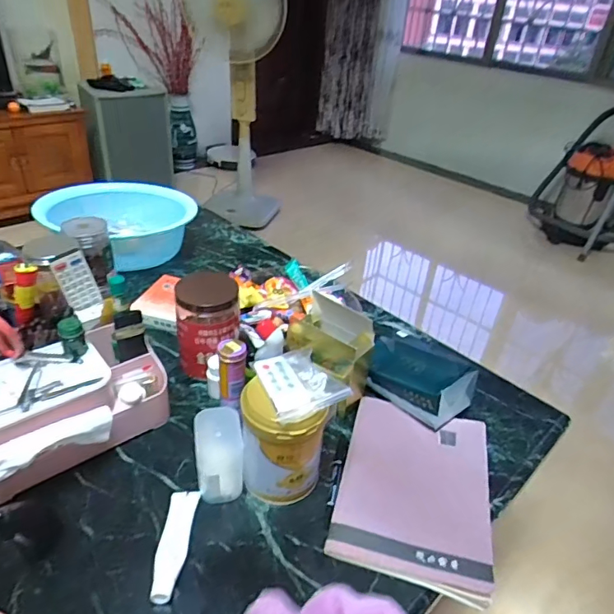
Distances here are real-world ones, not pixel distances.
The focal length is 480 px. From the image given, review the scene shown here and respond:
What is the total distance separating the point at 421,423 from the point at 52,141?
2114 millimetres

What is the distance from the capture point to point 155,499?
58.1cm

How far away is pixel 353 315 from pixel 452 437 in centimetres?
22.4

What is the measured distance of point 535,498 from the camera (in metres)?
1.22

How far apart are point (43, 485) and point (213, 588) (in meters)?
0.25

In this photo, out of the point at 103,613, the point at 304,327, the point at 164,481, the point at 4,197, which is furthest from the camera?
the point at 4,197

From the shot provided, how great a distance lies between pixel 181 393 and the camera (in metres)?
0.73

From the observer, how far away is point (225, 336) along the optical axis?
72.5 cm

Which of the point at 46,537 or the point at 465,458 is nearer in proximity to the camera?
the point at 46,537

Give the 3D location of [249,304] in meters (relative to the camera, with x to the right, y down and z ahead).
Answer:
(-0.102, -0.005, 0.853)

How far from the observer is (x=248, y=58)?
2.20m

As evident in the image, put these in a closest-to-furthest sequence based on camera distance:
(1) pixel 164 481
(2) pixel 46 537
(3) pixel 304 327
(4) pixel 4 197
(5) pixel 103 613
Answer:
1. (5) pixel 103 613
2. (2) pixel 46 537
3. (1) pixel 164 481
4. (3) pixel 304 327
5. (4) pixel 4 197

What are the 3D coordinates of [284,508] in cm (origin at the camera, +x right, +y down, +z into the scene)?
(-2.8, 25.2, 59.7)

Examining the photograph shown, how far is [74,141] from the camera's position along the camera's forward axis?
2.22 meters

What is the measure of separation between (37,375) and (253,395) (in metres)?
0.27

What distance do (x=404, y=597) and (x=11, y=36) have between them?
8.929 ft

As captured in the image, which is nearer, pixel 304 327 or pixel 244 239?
pixel 304 327

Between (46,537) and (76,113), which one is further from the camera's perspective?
(76,113)

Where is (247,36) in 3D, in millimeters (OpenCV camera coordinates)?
(-267, -1211, 2133)

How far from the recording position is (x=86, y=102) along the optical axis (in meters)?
2.23

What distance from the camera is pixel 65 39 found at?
2.36 metres

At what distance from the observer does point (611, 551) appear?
112.5 centimetres

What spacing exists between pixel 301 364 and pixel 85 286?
13.26 inches
